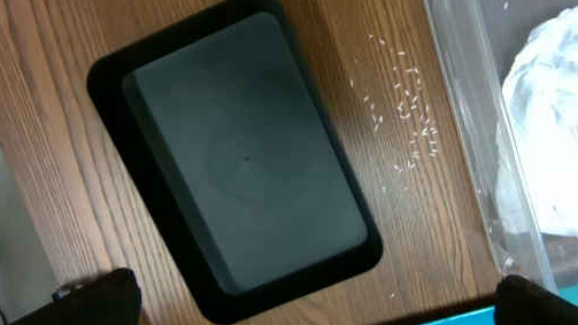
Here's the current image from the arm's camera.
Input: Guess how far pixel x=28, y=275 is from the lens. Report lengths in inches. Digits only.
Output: 54.7
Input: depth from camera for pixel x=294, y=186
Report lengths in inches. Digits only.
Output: 14.8
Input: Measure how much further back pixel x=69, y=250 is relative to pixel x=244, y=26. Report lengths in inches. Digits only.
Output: 2.3
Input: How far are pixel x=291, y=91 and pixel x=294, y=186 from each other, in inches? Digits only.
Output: 3.7
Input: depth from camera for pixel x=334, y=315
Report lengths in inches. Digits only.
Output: 15.7
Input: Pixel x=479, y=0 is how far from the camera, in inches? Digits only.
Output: 12.9
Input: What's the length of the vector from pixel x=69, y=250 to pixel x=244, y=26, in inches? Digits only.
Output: 11.7
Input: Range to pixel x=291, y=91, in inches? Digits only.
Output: 14.2
